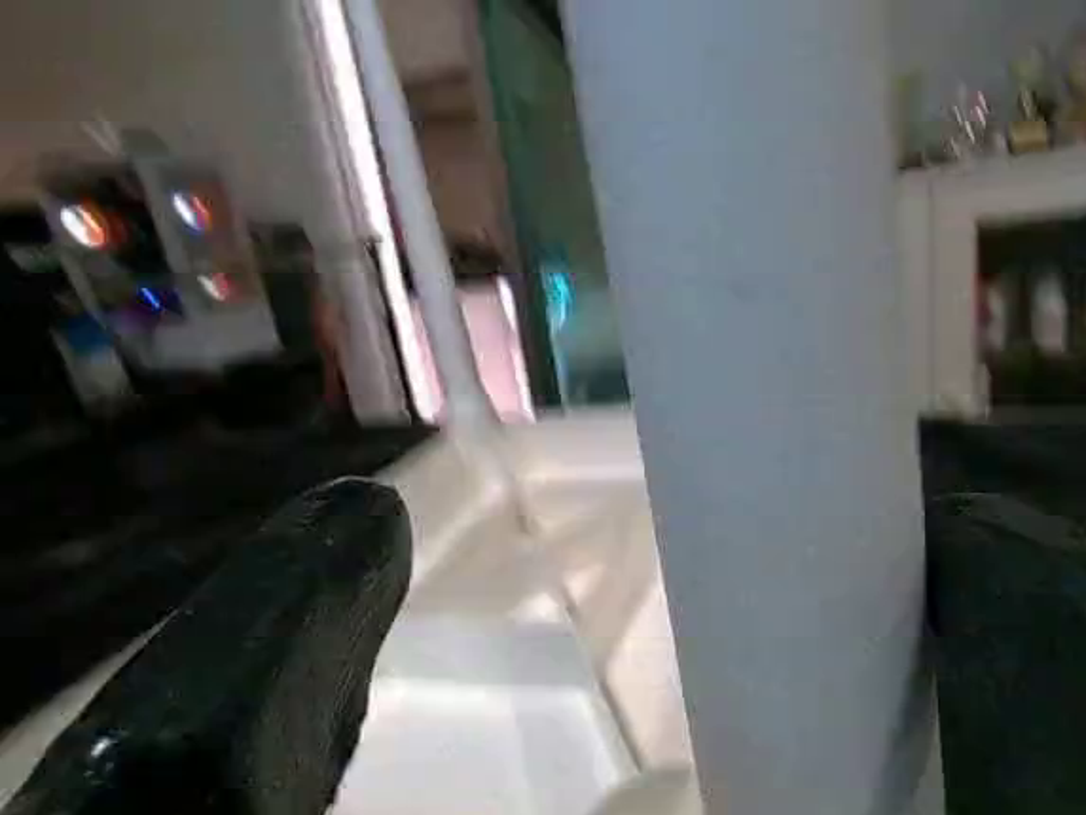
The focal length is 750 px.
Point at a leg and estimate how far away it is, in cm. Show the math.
Location: (759, 419)
Edges: (645, 463), (917, 441)
Size in the image = √((917 − 645)² + (463 − 441)²) = 273 px
Real size ≈ 3.4 cm
Depth = focal length × real size ÷ size in the image = 750 × 3.4 ÷ 273 = 9.3 cm
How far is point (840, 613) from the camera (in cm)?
9.2
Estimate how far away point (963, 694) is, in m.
0.09
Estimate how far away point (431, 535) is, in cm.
44.4
